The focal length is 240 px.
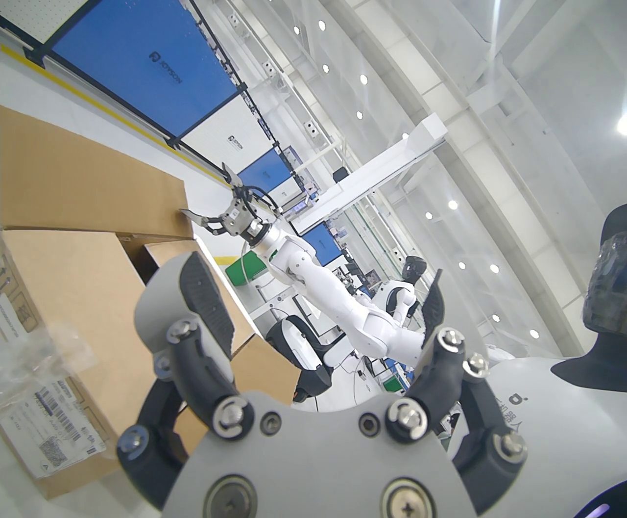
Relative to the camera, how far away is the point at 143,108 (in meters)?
2.158

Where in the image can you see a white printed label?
(54,431)

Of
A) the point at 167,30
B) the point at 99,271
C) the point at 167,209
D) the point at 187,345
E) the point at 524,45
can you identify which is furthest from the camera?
the point at 524,45

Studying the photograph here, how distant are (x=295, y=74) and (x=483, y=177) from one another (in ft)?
17.500

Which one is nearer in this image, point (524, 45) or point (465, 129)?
point (524, 45)

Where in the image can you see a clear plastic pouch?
[35, 358]

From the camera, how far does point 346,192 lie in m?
5.397

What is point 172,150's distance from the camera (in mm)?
2700

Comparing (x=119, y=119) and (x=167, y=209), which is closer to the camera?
(x=167, y=209)

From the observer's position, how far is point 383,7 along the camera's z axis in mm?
3845

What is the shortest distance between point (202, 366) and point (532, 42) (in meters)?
4.677

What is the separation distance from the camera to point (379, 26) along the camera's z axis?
388.7 centimetres

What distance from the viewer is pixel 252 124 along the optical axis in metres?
3.065

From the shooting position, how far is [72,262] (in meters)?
0.223

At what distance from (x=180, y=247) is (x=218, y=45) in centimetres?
257.2

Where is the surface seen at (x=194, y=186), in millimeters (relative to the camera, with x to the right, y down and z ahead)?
(-1521, -873, 2774)

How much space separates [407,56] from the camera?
390.0 centimetres

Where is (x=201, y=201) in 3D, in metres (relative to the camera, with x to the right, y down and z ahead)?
(-1.415, -0.679, 2.740)

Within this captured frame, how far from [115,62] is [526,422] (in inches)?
116.65
